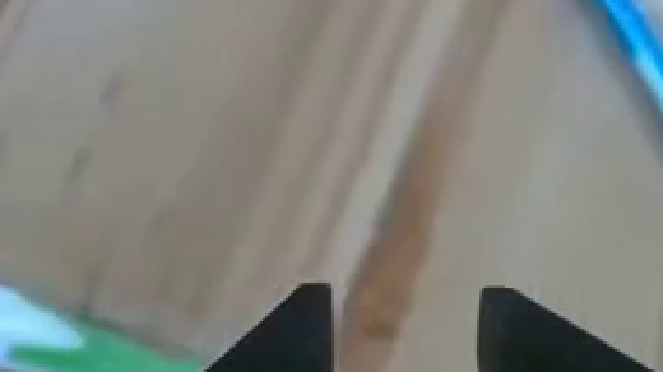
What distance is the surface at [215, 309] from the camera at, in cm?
17cm
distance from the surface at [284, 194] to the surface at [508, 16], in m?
0.08m
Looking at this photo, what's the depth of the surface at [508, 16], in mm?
204mm
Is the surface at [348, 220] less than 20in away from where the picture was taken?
Yes
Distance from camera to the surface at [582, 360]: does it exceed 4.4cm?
Yes
